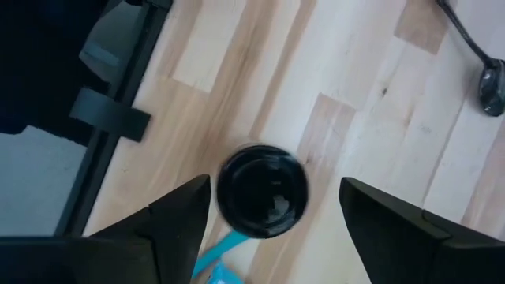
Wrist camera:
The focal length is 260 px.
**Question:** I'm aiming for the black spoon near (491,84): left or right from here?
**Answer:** Right, as far as I can tell.

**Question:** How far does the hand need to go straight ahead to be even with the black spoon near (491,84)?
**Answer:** 13.9 cm.

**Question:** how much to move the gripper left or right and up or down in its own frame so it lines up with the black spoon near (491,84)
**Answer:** Go 20.5 cm right and 2.5 cm up.

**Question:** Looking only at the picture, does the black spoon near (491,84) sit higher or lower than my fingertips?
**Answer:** In the picture, the black spoon near (491,84) appears higher than the fingertips.

